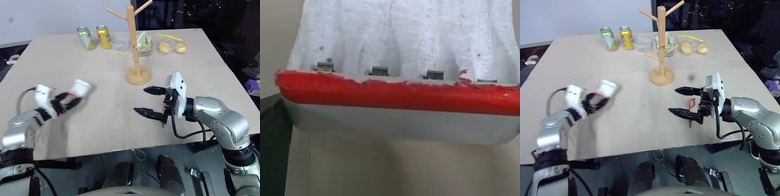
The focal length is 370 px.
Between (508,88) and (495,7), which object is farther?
(495,7)

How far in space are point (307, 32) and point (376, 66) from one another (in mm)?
22

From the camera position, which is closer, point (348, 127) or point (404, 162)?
point (348, 127)

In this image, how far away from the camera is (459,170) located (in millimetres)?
120

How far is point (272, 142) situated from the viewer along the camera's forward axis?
8.0cm

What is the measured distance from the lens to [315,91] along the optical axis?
8.4cm

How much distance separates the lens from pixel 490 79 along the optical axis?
92mm

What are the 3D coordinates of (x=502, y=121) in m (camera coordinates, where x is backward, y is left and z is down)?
(-0.088, -0.026, 0.005)

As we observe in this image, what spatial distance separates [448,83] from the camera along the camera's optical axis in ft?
0.28

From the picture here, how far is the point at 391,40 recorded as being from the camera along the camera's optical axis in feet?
0.33

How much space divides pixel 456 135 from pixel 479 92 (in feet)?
0.05

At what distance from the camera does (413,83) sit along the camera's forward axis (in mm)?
85

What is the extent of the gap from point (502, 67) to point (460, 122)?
19mm

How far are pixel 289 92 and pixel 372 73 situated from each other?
22 mm

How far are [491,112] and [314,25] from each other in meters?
0.05

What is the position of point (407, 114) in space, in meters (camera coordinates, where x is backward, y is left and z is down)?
(-0.087, -0.004, 0.004)

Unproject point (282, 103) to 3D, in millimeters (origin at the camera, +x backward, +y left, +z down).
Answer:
(-90, 26, 1)

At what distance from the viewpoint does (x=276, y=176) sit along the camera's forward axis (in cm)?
8.1

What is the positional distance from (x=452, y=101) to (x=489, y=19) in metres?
0.04

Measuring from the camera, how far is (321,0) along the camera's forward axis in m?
0.11
